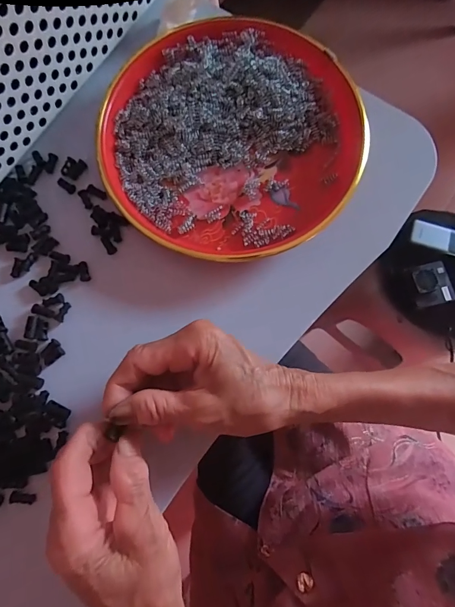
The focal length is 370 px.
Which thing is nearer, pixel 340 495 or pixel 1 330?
pixel 1 330

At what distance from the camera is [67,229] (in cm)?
31.6

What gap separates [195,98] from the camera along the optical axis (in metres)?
0.317

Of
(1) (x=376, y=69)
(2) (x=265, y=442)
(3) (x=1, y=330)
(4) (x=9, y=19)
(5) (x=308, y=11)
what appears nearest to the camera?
(4) (x=9, y=19)

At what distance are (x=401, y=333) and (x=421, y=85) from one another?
1286 millimetres

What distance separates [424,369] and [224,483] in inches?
11.02

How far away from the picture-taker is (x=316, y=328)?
3.256 ft

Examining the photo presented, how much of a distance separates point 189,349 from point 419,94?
176.2 centimetres

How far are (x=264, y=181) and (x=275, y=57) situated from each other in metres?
0.110

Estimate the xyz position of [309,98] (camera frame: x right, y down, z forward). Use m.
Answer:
(0.071, -0.178, 0.319)

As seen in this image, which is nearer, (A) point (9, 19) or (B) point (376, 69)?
(A) point (9, 19)

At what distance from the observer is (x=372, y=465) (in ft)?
1.282

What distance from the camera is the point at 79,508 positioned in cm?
20.7

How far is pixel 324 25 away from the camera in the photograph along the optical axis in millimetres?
1410

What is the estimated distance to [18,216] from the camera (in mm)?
318

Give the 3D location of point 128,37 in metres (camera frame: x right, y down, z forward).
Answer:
(-0.095, -0.256, 0.352)

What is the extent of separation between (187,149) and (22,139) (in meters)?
0.142

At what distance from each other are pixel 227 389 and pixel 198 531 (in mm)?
320

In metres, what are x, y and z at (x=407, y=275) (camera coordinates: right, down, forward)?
(0.340, -0.052, 0.692)

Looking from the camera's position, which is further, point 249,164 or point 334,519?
point 334,519

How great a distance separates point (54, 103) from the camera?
0.324 metres

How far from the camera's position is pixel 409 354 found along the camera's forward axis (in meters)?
0.764

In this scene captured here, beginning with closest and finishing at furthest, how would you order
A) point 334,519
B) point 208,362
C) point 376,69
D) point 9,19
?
point 208,362
point 9,19
point 334,519
point 376,69
